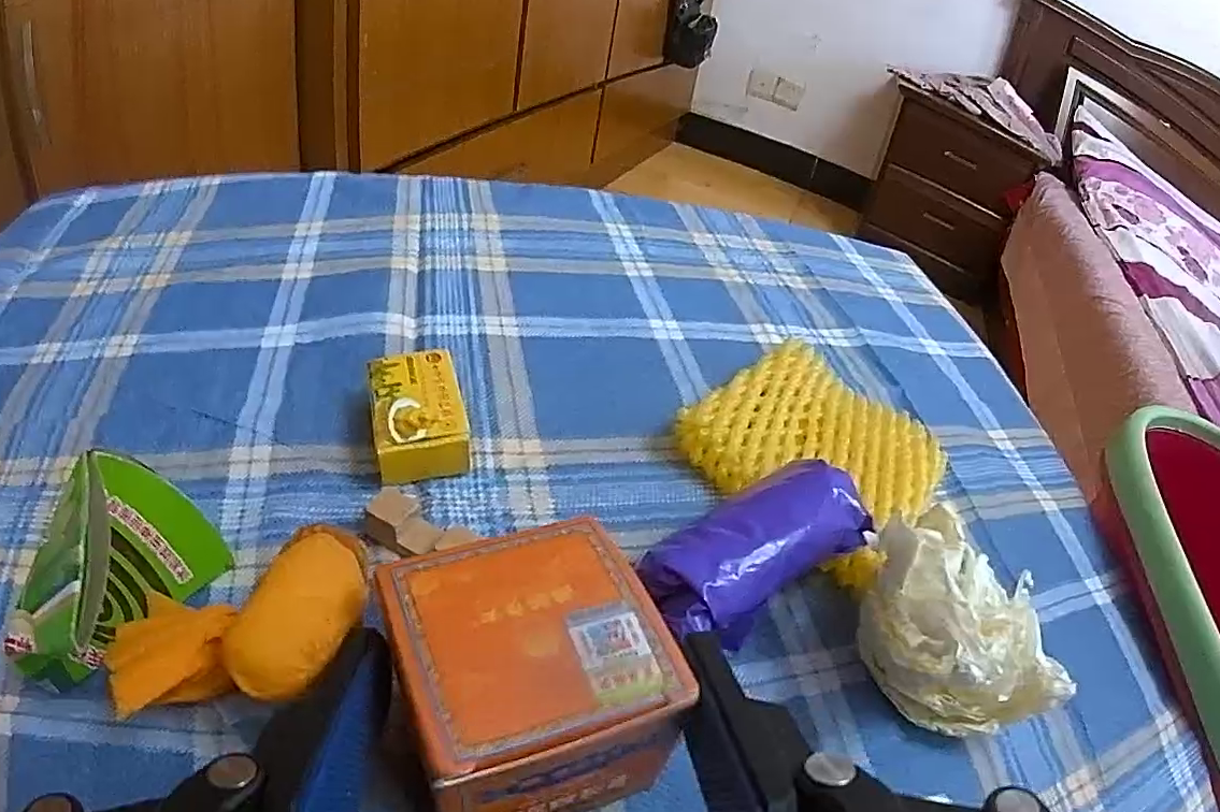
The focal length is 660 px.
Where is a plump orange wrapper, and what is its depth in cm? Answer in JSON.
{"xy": [296, 620], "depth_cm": 11.3}
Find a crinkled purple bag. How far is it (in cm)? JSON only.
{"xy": [751, 542], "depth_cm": 15.6}
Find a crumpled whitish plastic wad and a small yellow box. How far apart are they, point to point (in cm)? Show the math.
Crumpled whitish plastic wad: pixel (944, 634), depth: about 12.9 cm
Small yellow box: pixel (419, 419), depth: about 18.5 cm
Gap in the image plane: about 13.7 cm
Depth gap = 18.5 - 12.9 = 5.6 cm
Total distance = sqrt(gap in the image plane^2 + depth gap^2) = sqrt(13.7^2 + 5.6^2) = 14.8 cm
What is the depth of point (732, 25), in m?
1.672
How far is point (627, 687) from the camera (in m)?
0.100
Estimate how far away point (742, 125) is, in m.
1.886
